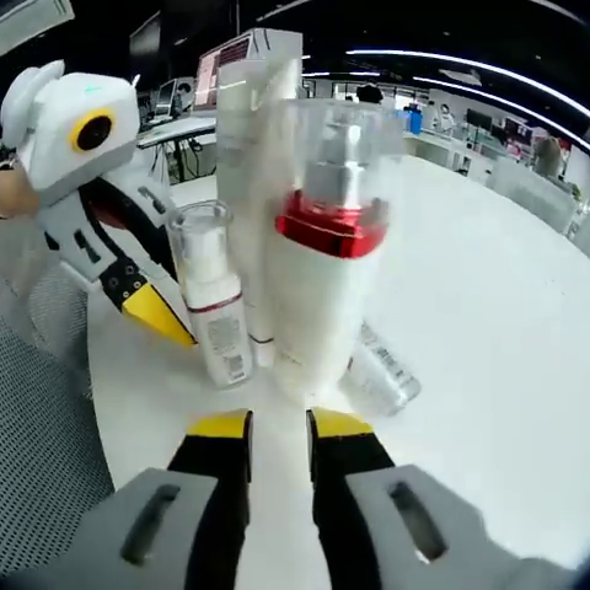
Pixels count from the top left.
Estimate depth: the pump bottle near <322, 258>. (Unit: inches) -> 3.4 inches
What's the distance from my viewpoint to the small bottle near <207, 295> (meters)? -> 0.114 meters
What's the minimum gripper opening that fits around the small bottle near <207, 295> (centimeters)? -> 2.8 centimeters
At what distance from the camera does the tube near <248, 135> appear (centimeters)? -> 8.9 centimeters
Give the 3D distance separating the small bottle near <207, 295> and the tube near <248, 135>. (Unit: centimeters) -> 7.2 centimeters
